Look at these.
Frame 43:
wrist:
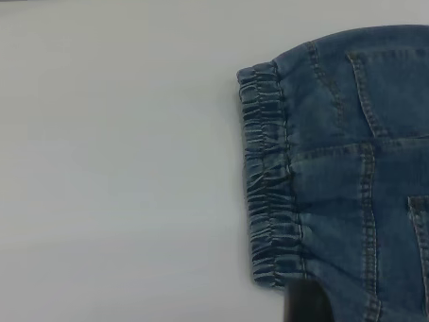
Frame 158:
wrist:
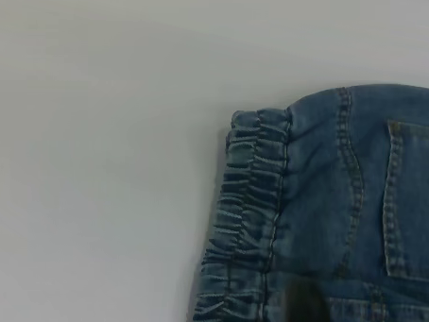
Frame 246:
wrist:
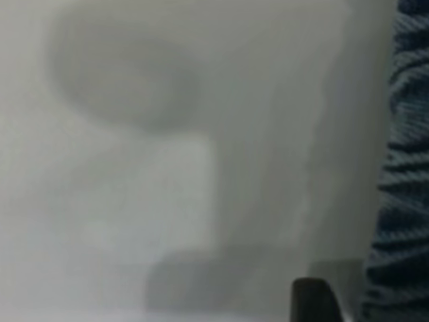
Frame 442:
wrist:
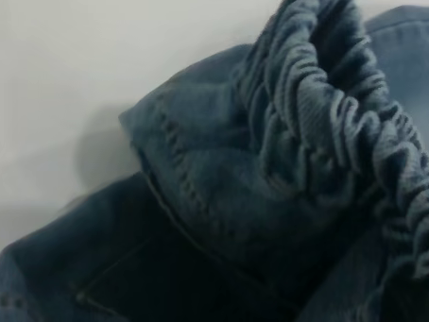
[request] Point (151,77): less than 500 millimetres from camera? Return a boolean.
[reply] True
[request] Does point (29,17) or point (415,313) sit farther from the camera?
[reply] Point (29,17).
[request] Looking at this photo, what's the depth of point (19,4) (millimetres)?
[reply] 324 millimetres.
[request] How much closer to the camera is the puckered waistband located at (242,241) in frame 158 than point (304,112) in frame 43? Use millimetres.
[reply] 195 millimetres.
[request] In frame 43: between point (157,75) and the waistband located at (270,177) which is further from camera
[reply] Point (157,75).
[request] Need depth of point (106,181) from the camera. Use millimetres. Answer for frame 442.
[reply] 319 millimetres.
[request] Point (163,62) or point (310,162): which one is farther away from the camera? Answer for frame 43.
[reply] Point (163,62).
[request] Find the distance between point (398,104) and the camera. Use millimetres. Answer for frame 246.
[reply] 119 millimetres.
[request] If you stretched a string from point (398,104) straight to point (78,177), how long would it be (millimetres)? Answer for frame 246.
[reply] 69 millimetres.
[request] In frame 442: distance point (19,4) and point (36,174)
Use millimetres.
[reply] 96 millimetres.
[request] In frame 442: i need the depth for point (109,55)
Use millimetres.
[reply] 337 millimetres.
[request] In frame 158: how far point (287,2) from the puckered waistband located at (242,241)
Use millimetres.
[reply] 217 millimetres.
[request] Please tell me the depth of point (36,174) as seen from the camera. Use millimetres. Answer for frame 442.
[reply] 304 millimetres.
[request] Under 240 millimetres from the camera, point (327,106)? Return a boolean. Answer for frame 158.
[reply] False
